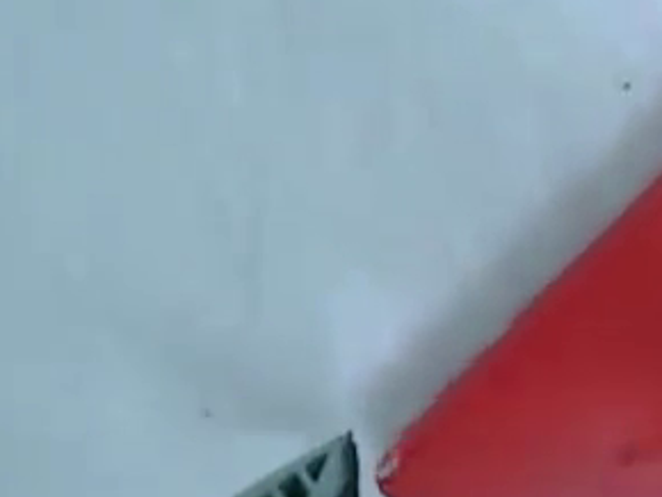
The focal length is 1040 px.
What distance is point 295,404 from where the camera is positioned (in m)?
0.12

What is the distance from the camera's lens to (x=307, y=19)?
4.32 inches

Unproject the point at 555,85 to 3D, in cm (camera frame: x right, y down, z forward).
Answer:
(2.4, -1.7, 11.0)

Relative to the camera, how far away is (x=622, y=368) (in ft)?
0.38

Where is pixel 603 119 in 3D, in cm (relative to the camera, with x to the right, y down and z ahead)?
(2.9, -1.4, 11.1)

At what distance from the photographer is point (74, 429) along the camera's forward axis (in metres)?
0.12

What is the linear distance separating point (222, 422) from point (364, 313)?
0.070ft

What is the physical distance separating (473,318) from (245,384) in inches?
1.08

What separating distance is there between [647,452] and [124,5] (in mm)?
76

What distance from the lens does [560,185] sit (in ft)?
0.37

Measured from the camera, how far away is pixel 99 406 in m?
0.12

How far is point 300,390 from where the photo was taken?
0.395 feet

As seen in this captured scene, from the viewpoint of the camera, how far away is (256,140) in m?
0.11

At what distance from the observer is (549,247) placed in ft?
0.38

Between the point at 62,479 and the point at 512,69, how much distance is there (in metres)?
0.07

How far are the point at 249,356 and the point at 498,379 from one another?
0.03 meters

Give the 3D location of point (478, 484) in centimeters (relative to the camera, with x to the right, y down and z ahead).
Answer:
(1.7, 2.7, 11.8)

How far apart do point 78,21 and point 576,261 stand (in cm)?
5.9
